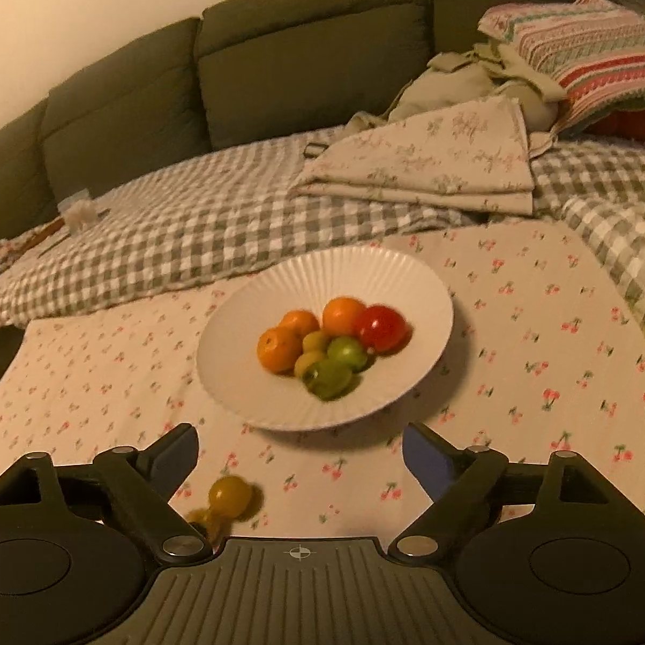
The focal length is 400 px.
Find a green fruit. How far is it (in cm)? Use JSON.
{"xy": [346, 350], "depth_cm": 30.1}
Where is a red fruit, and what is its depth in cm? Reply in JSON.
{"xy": [379, 328], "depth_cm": 29.3}
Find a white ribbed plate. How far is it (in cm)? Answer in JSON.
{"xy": [376, 275], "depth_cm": 36.5}
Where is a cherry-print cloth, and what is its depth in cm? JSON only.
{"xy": [546, 365], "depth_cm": 25.7}
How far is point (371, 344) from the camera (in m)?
0.297
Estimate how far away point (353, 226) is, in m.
0.448
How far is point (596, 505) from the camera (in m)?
0.057
